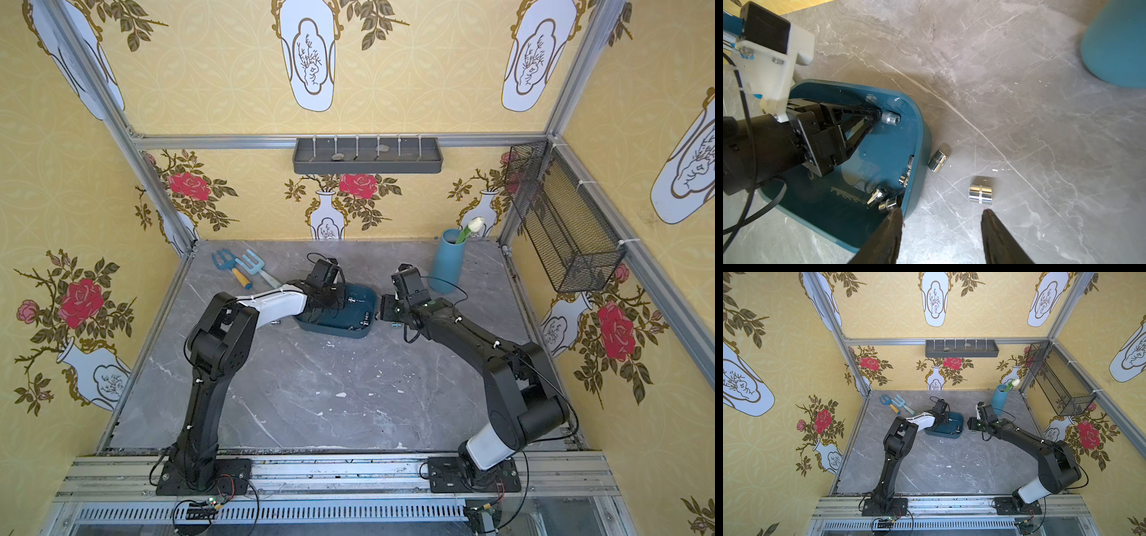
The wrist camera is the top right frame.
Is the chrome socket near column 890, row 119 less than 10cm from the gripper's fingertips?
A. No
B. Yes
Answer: A.
